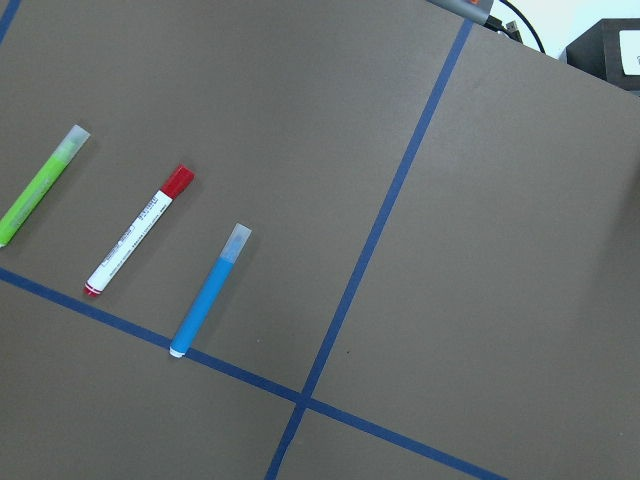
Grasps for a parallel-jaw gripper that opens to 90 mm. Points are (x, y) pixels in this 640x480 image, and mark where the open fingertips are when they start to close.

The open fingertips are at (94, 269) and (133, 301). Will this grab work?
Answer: No

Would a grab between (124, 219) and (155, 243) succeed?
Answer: Yes

